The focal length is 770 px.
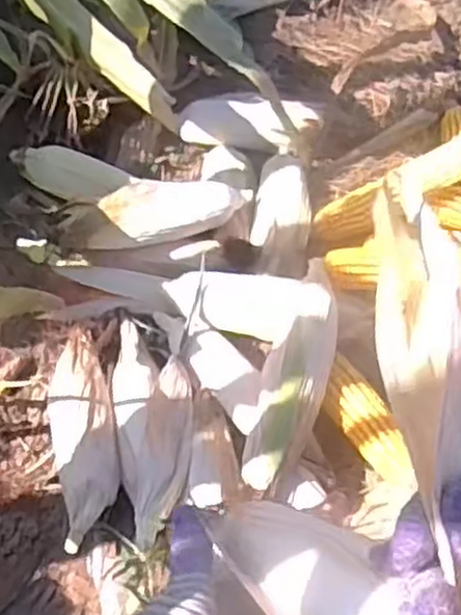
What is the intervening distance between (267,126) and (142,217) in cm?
23.3

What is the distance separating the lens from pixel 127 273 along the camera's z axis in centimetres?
87.0

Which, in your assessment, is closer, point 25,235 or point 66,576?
point 66,576

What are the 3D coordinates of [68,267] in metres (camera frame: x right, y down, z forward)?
(-0.183, -0.045, 0.858)

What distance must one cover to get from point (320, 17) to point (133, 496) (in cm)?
75.9

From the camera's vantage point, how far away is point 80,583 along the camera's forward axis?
0.72 m

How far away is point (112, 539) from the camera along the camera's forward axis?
2.426ft

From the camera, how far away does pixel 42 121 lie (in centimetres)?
93.7

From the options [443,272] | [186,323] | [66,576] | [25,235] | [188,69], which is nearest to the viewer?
[443,272]

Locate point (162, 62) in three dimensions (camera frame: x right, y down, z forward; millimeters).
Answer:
(-87, -311, 983)

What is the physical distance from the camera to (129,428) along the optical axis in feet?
2.48

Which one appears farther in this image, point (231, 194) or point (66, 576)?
point (231, 194)

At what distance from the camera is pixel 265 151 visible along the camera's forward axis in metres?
1.00

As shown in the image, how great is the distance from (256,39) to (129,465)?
25.78 inches

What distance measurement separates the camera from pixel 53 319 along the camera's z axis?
84.8cm

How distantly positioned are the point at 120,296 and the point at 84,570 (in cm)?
30.6

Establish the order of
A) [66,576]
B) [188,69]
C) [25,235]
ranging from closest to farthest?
[66,576]
[25,235]
[188,69]

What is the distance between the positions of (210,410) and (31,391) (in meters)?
0.20

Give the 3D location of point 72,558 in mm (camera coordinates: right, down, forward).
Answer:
(-155, 246, 736)

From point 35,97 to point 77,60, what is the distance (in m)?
0.07

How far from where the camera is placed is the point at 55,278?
863mm

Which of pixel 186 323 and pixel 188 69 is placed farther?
pixel 188 69

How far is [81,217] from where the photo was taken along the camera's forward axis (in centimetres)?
83.5
